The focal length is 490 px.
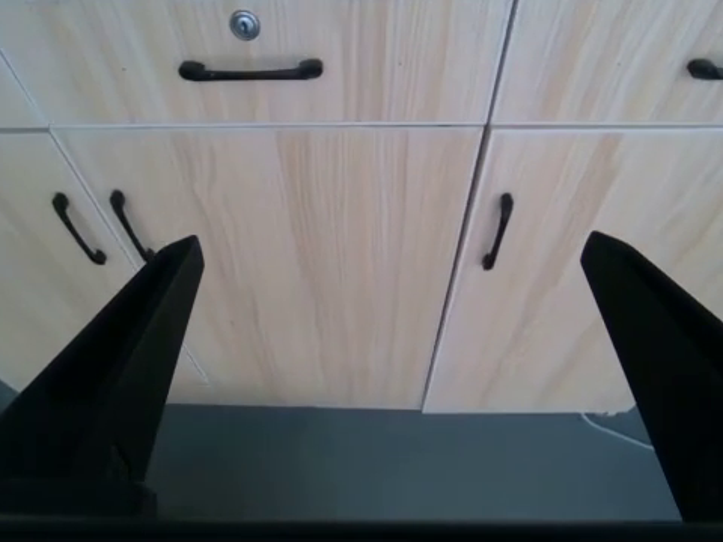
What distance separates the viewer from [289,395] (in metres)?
1.01

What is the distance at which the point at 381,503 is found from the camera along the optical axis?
1014mm

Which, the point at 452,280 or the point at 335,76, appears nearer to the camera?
the point at 335,76

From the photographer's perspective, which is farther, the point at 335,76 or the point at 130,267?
the point at 130,267

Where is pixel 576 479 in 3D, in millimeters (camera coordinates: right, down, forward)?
(445, 432, 1024)

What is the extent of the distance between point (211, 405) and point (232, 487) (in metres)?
0.19

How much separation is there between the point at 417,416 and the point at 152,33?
92.4 cm

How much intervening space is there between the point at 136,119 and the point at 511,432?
95.5 centimetres

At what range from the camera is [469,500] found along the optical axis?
1.01 m

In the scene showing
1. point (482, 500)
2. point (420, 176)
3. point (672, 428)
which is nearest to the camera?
point (672, 428)

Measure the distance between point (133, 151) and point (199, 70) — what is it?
0.450ft

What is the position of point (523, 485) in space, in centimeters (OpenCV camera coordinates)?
(33.5, 44.4, 102.3)

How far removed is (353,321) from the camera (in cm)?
76.9

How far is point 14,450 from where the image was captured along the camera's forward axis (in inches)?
2.65

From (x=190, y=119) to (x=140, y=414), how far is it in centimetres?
44.5

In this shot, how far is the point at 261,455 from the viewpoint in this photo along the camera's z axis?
1079 mm

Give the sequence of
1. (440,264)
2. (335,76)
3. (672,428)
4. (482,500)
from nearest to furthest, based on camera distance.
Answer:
(672,428) → (335,76) → (440,264) → (482,500)

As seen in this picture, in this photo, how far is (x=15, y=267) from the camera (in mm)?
689

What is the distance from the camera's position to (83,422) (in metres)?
0.07

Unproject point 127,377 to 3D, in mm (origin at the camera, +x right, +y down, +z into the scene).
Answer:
(-39, 18, 82)

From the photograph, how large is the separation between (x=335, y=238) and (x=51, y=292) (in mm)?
454

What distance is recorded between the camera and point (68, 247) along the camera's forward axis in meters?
0.65

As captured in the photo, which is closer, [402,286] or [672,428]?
[672,428]
